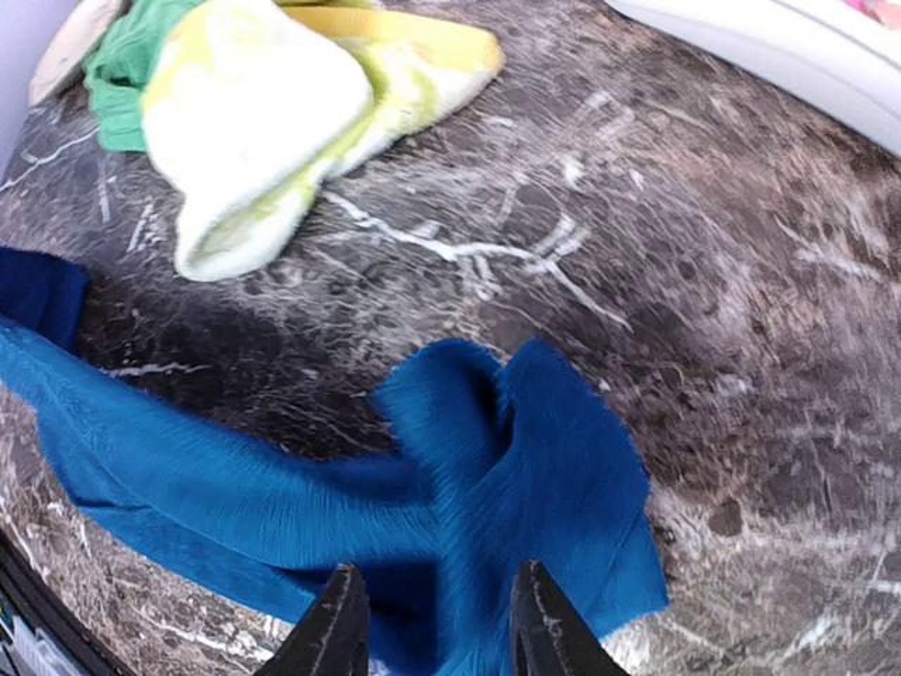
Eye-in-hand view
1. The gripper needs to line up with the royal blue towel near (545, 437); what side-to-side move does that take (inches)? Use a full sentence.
For the fingers to line up with the royal blue towel near (545, 437), the hand should shift 1.5 inches to the right.
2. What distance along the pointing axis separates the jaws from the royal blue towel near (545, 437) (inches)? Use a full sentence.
Counting only the direction the gripper points, the royal blue towel near (545, 437) is ahead of the jaw tips by 2.9 inches.
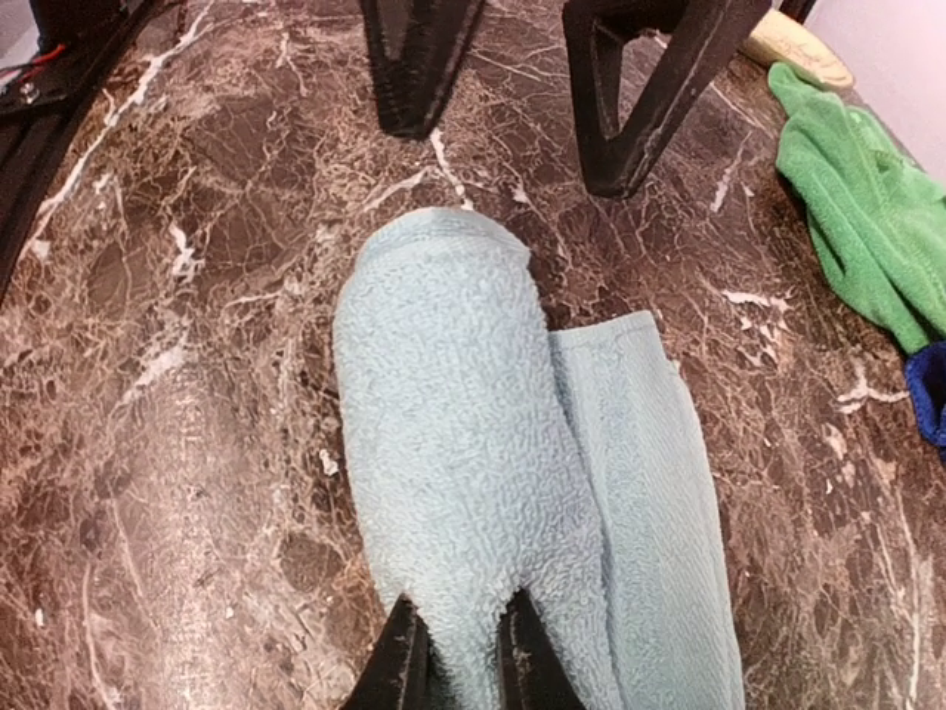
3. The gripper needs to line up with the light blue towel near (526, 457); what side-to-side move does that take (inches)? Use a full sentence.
For the fingers to line up with the light blue towel near (526, 457), the hand should shift 0.5 inches to the right.
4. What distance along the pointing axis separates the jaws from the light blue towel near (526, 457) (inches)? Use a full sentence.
Counting only the direction the gripper points, the light blue towel near (526, 457) is ahead of the jaw tips by 0.5 inches.
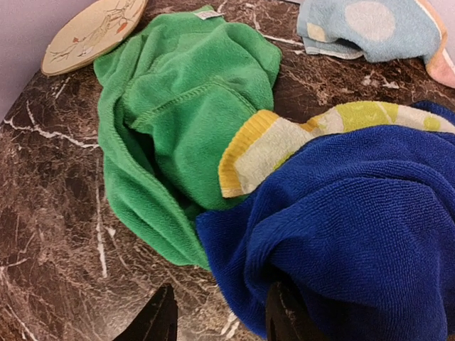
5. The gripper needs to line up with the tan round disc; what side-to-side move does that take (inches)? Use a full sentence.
For the fingers to line up with the tan round disc, the hand should shift 7.6 inches to the left.
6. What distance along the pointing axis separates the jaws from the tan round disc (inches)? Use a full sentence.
Counting only the direction the gripper points, the tan round disc is ahead of the jaw tips by 12.4 inches.
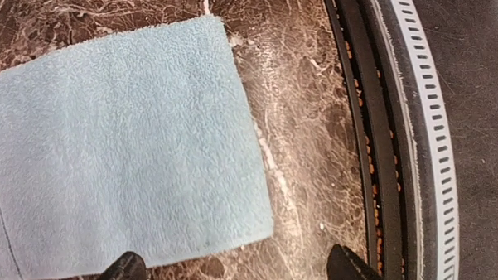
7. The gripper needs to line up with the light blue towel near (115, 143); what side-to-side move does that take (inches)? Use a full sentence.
For the fingers to line up with the light blue towel, the hand should shift 3.1 inches to the left.
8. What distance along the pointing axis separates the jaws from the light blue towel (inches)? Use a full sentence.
Counting only the direction the gripper points, the light blue towel is ahead of the jaw tips by 3.7 inches.
